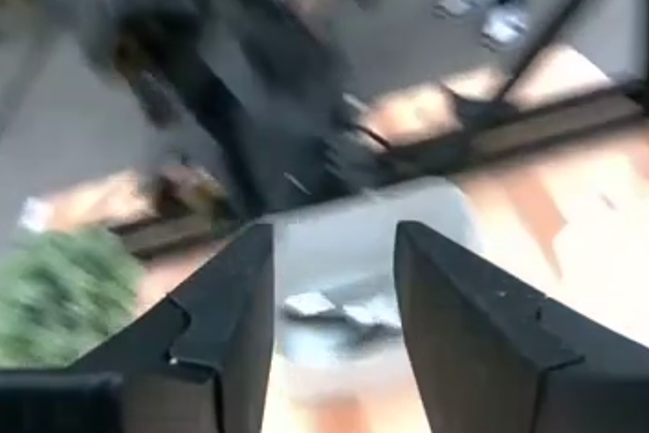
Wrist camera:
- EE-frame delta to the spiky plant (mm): left 199, then down 229, then forward 312
